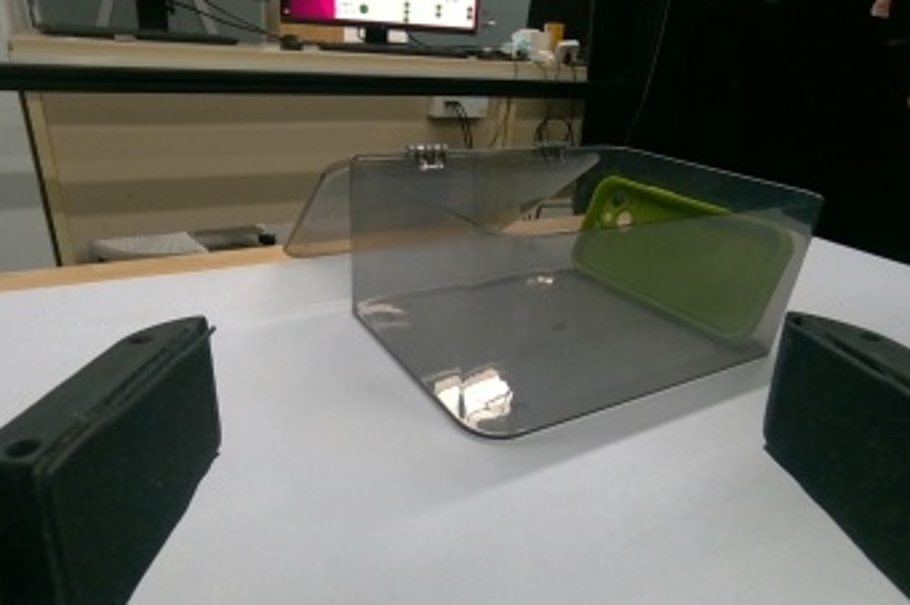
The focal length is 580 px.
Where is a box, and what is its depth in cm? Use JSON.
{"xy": [545, 315], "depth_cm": 24.0}
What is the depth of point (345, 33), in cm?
178.0
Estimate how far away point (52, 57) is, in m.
1.121
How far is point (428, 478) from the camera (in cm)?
23.7
